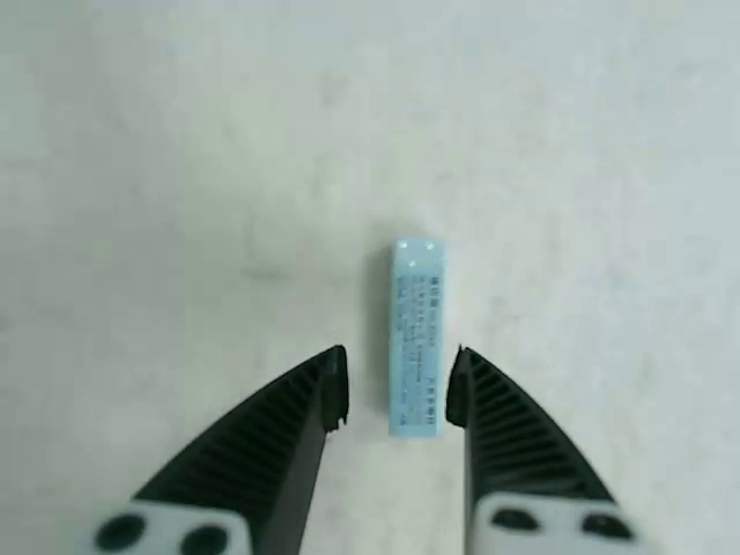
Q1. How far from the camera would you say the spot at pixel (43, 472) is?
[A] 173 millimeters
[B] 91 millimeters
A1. A

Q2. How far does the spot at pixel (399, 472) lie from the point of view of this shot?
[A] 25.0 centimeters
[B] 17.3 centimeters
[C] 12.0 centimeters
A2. B

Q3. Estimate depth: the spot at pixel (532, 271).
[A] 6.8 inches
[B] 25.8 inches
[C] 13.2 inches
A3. A

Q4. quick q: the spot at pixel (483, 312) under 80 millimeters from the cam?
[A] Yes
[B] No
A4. B

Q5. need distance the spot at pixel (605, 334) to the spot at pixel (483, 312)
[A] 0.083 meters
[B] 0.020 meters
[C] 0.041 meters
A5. C

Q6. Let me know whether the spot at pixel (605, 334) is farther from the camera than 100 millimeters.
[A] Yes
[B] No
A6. A

